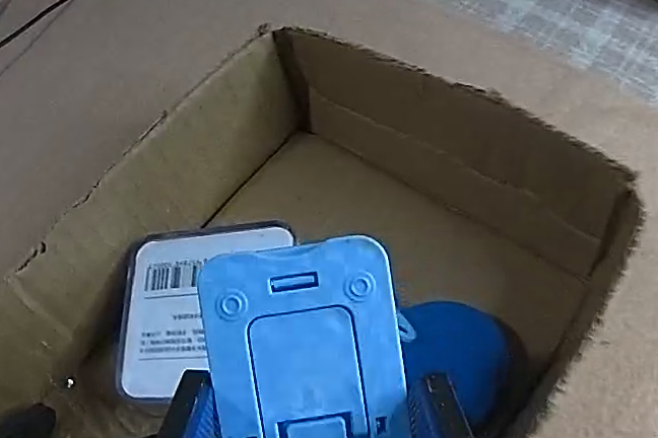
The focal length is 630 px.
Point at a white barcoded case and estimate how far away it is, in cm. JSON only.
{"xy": [163, 325], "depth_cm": 22.5}
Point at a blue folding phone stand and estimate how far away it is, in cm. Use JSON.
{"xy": [316, 437], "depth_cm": 10.9}
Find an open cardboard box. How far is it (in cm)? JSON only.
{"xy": [514, 153], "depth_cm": 21.7}
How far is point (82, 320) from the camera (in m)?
0.244
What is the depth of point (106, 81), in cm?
35.1
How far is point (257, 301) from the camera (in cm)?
11.3
